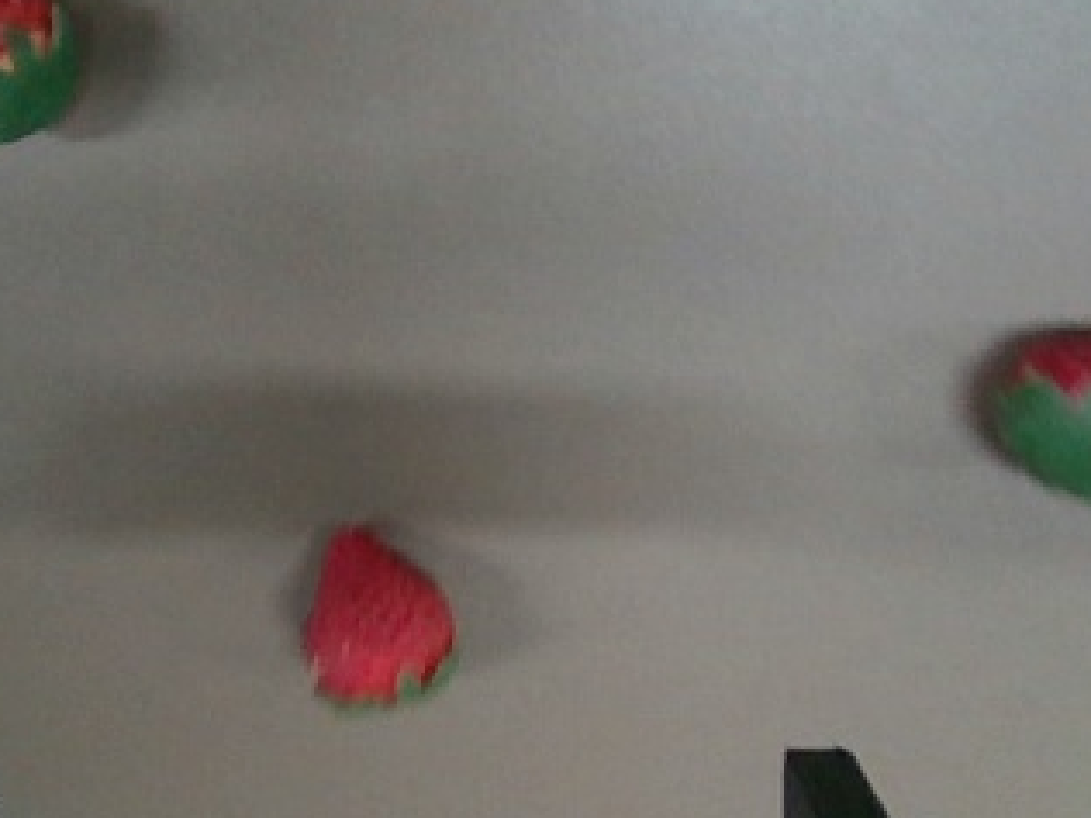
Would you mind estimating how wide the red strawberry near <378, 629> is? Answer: 28mm
